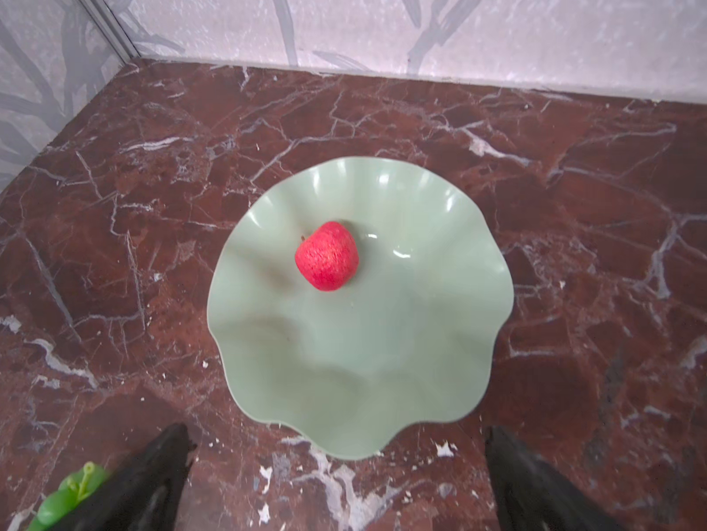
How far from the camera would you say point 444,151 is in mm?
356

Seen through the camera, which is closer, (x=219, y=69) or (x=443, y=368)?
(x=443, y=368)

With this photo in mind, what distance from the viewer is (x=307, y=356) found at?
26.0cm

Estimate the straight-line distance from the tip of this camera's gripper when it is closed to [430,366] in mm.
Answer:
148

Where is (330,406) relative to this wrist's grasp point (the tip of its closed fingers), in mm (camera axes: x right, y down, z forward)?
(-9, 43, 117)

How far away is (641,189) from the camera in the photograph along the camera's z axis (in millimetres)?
305

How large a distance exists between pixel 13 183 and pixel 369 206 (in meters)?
0.58

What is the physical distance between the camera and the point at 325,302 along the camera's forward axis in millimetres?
282

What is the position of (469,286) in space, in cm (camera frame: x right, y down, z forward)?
(8.7, 1.5, 23.4)

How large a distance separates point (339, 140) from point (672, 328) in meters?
0.36

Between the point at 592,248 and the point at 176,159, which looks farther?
the point at 176,159

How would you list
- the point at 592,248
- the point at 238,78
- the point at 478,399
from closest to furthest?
the point at 478,399 → the point at 592,248 → the point at 238,78

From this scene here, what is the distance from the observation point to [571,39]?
0.37m

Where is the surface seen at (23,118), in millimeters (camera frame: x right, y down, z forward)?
(-579, -242, 481)

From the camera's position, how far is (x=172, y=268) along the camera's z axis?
0.33 meters

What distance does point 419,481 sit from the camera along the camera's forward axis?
22.1 centimetres

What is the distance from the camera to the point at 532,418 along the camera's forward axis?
0.23 meters

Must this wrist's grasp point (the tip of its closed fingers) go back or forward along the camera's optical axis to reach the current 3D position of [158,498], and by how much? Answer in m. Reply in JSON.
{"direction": "back", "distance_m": 0.019}

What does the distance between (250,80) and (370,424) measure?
501mm

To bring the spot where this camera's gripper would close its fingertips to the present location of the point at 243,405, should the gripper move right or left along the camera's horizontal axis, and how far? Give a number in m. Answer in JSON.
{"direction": "left", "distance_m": 0.067}

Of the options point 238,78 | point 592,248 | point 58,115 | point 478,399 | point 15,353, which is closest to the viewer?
point 478,399

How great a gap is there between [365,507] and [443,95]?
0.43 m

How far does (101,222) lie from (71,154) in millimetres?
184

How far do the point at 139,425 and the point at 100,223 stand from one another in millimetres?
264

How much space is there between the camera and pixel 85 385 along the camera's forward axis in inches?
11.01

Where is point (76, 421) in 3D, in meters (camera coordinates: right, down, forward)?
(-0.266, 0.139, 0.265)

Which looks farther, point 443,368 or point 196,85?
point 196,85
